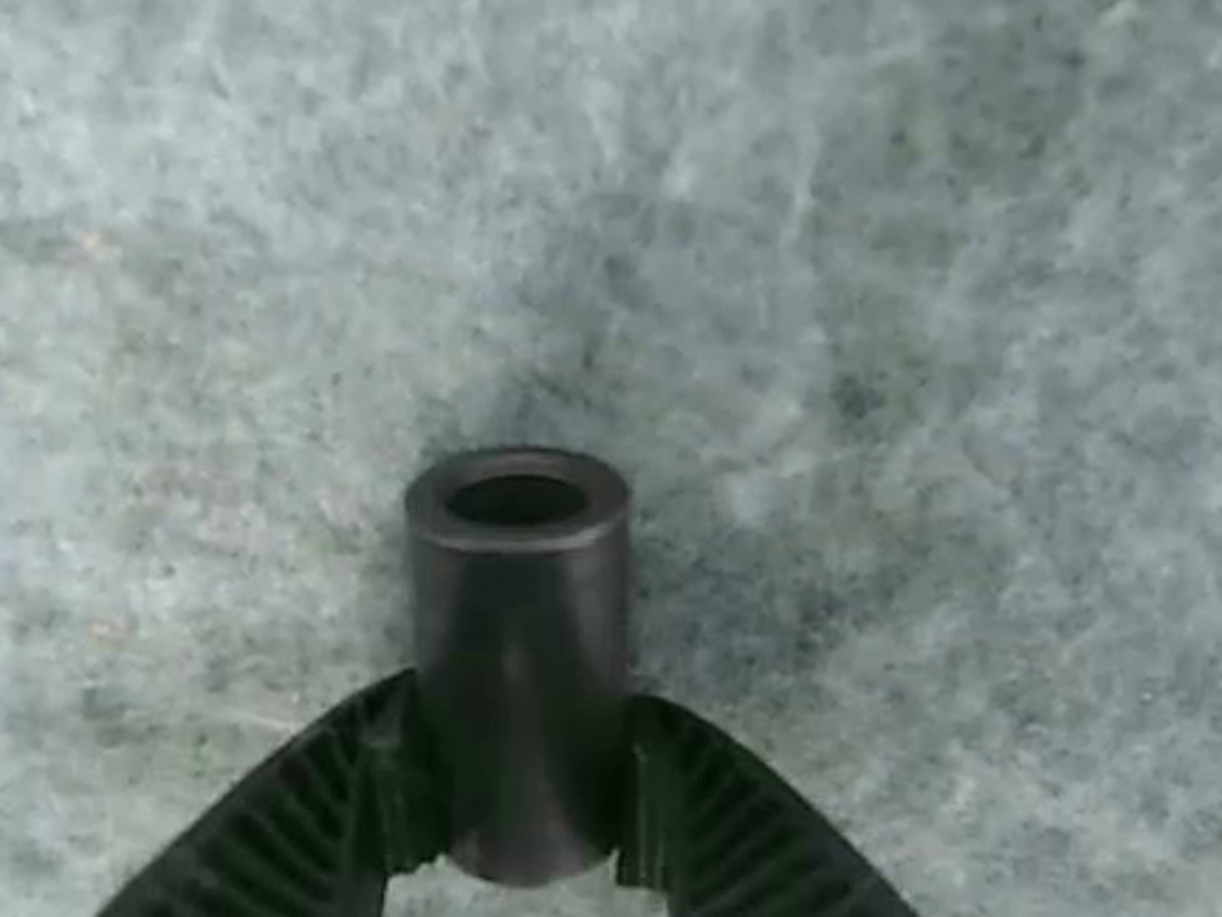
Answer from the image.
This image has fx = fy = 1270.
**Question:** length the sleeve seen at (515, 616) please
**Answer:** Best guess, 1.6 inches.

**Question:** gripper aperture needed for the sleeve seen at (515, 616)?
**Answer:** Close to 0.7 inches.

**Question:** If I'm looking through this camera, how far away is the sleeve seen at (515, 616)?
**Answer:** About 4.0 inches from the camera.

